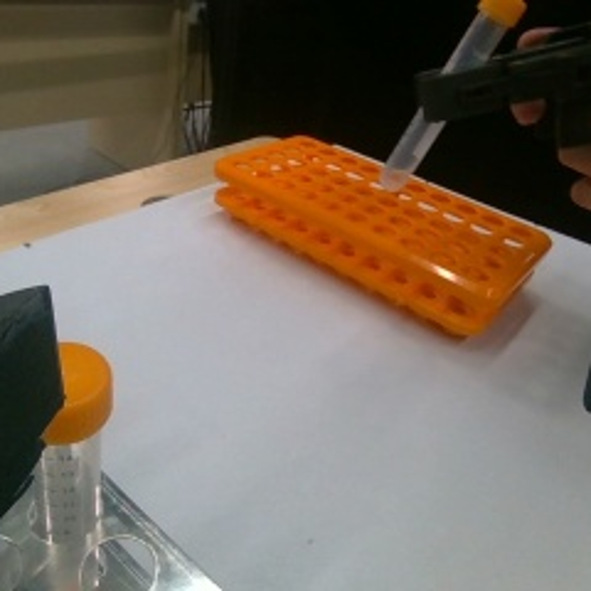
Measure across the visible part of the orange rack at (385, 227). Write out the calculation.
Physical size ≈ 24.3 cm
Edge pixels: (216, 163), (515, 291)
Size in the image = √((515 - 216)² + (291 - 163)²) = 325 px
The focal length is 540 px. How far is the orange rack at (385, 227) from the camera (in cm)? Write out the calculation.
Depth = focal length × physical size / size in the image = 540 × 24.3 / 325 = 40.4 cm
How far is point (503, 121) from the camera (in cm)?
103.9
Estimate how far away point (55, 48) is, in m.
1.459
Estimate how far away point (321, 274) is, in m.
0.405
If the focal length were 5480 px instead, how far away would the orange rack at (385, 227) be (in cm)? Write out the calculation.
Depth = focal length × physical size / size in the image = 5480 × 24.3 / 325 = 409.7 cm
